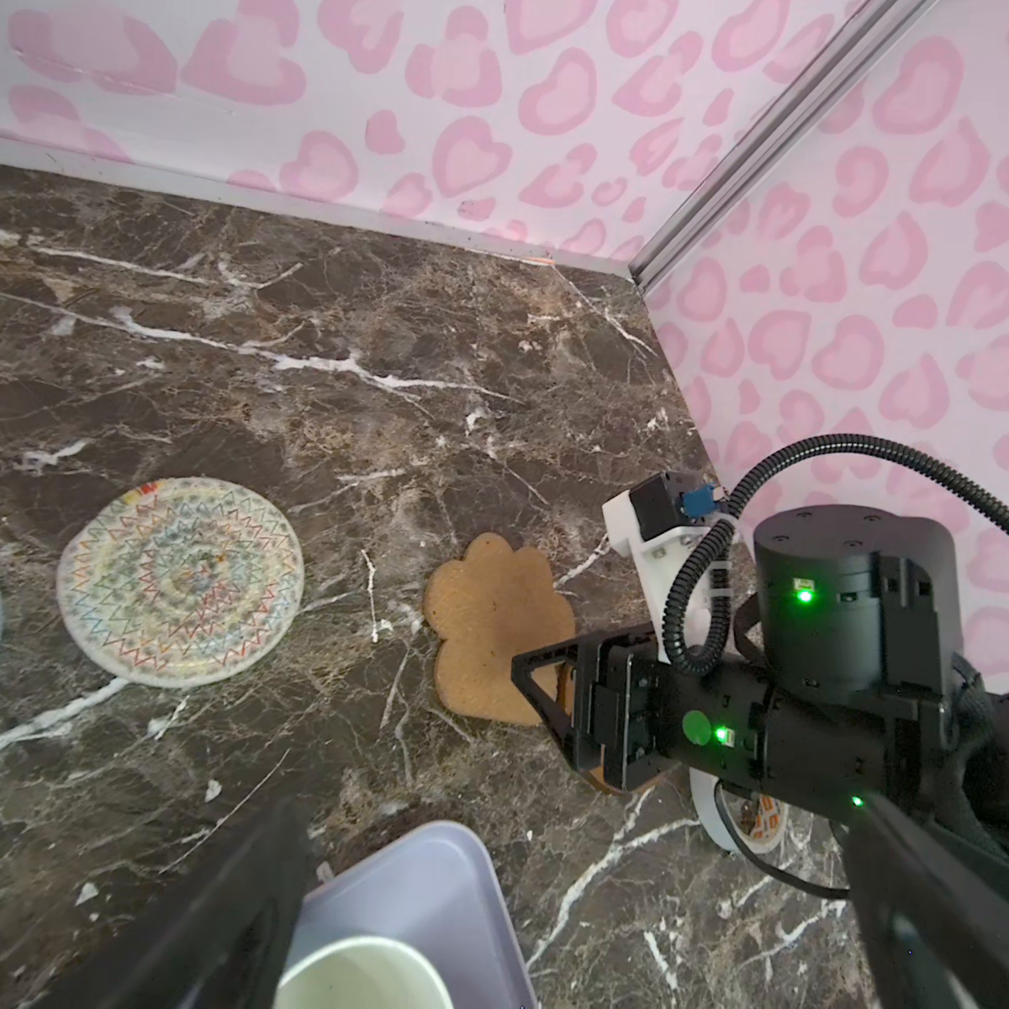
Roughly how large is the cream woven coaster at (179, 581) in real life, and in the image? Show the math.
Actual size ~ 10.5 cm
Opposite edges: (148, 482), (215, 682)
Apparent size = sqrt((215 - 148)**2 + (682 - 482)**2) = 211 px
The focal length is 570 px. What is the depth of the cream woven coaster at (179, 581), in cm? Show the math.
Distance = focal length * actual size / apparent size = 570 * 10.5 / 211 = 28.4 cm
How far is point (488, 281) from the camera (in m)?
0.53
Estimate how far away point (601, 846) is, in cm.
38.1
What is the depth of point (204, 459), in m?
0.33
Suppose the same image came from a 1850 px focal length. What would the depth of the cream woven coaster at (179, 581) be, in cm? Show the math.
Distance = focal length * actual size / apparent size = 1850 * 10.5 / 211 = 92.1 cm
